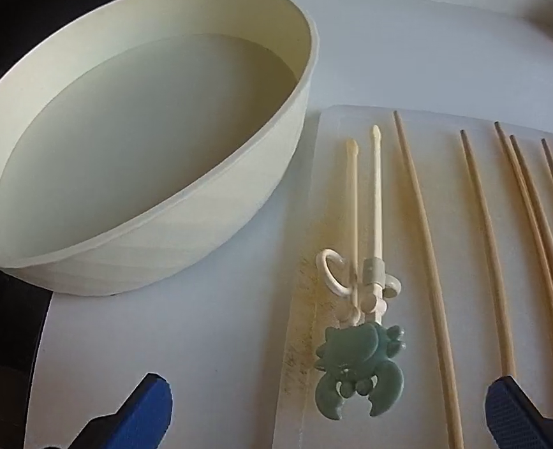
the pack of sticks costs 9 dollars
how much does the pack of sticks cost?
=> 9 dollars
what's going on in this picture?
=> a big cream bowl sits on a white surface beside a pale board holding thin wooden sticks and a green crab-shaped piece attached to two light sticks, with blue gripper tips at the bottom edge.
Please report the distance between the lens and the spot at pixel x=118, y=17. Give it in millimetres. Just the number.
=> 324
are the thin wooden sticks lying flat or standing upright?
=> lying flat
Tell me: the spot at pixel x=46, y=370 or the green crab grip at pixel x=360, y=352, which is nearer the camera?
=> green crab grip at pixel x=360, y=352
